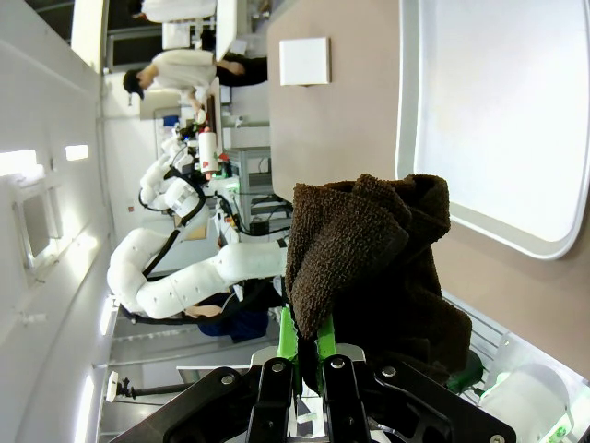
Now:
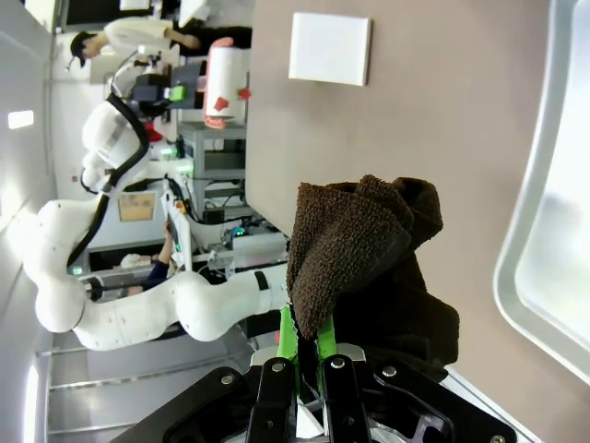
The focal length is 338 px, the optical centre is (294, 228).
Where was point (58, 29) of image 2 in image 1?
[105, 69]
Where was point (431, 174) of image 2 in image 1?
[367, 127]
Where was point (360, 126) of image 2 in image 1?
[331, 110]
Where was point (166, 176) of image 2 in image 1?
[216, 193]
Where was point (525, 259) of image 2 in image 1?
[418, 159]
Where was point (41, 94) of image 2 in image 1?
[94, 130]
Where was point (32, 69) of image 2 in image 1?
[84, 107]
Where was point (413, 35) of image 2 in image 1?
[350, 42]
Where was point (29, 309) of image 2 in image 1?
[87, 324]
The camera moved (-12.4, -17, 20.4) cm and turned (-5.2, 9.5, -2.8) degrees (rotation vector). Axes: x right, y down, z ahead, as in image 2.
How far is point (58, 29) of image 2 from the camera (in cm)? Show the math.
In image 1: (105, 69)
Lens distortion: too large to triangulate
Estimated depth ≈ 401.9 cm
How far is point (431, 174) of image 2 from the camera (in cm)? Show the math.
In image 1: (367, 127)
Lens distortion: too large to triangulate
Estimated depth ≈ 39.2 cm
